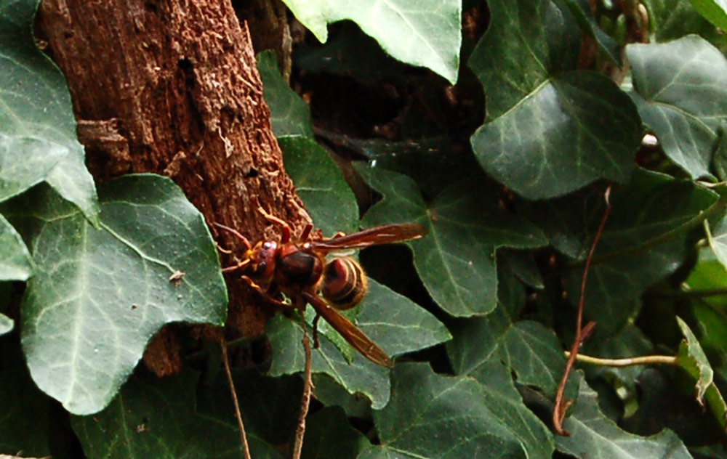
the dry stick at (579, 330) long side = 5.8cm
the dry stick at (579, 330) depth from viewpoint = 30.1cm
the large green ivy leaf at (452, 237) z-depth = 28.5cm
